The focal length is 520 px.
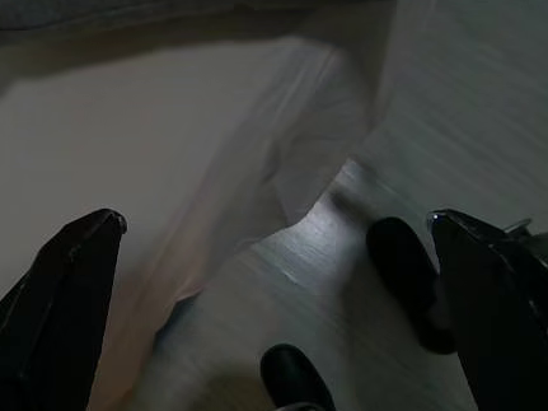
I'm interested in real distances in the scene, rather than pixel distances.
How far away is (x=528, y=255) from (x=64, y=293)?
0.075 m

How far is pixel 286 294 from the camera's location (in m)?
0.713

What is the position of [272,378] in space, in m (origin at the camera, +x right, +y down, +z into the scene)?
(-0.003, 0.226, 0.697)

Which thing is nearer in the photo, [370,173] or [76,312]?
[76,312]

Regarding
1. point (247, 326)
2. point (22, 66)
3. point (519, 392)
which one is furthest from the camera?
point (247, 326)

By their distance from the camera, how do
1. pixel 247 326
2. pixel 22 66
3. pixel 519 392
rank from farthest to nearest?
pixel 247 326 → pixel 22 66 → pixel 519 392

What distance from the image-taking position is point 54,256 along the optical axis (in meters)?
0.084

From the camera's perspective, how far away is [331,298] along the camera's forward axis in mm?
725

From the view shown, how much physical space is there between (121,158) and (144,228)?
0.038 meters

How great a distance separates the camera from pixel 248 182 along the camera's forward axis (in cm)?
32.7

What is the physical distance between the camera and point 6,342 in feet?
0.227

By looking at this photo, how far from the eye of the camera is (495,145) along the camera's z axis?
0.740m

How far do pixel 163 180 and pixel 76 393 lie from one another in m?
0.189

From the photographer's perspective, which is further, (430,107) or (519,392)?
(430,107)

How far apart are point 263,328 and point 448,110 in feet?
1.314

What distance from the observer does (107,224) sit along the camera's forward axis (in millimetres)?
103

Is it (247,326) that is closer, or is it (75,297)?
(75,297)

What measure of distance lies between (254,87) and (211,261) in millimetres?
152

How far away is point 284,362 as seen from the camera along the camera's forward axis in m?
0.704

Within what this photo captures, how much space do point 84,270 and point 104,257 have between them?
0.48 inches

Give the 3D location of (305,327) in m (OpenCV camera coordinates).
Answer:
(0.041, 0.163, 0.714)

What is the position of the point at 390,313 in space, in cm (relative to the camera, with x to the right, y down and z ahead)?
(15.9, 14.7, 73.6)

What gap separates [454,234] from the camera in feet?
0.347
